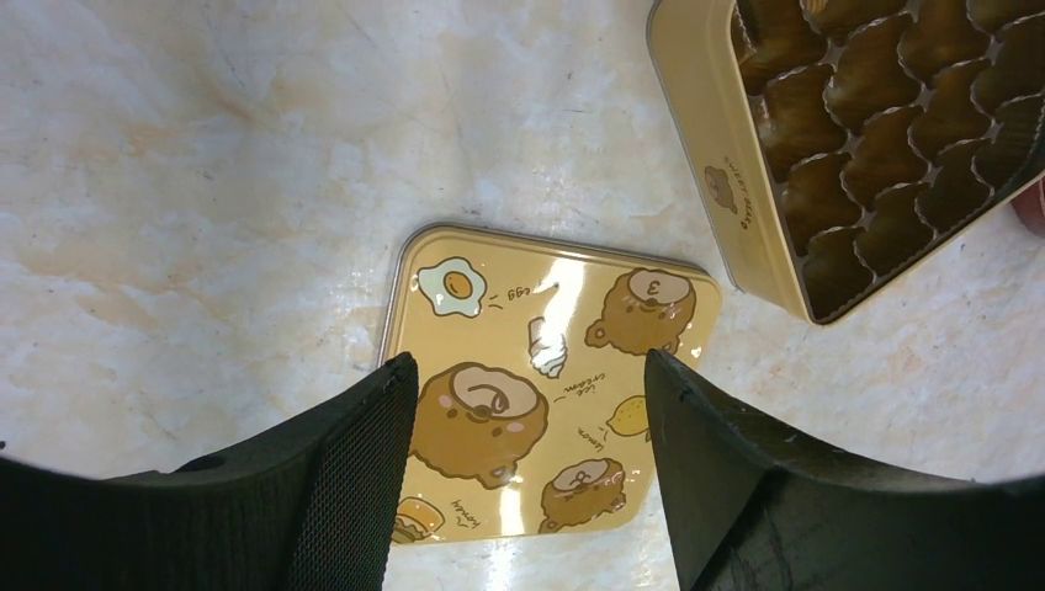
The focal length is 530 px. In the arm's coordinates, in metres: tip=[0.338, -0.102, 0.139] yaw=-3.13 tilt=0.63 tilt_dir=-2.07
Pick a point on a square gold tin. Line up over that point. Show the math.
Square gold tin: at (528, 319)
Where the gripper would land: (450, 264)
Error right in the image ≈ 0.038 m
Error up in the image ≈ -0.033 m
Image right, in the arm's axes = (cos(yaw), sin(yaw)) = (cos(-3.13), sin(-3.13)) = (-1.000, -0.012)
Image up, in the arm's axes = (-sin(yaw), cos(yaw)) = (0.012, -1.000)
Move = error right × image right + error up × image up = 0.038 × (-1.000, -0.012) + (-0.033) × (0.012, -1.000) = (-0.038, 0.033) m
New position = tip + move = (0.338, -0.102) + (-0.038, 0.033) = (0.300, -0.069) m
Distance to move = √((-0.038)² + 0.033²) = 0.050 m
Lined up before the move (within 0.02 m)? 0.050 ≥ 0.02, so no
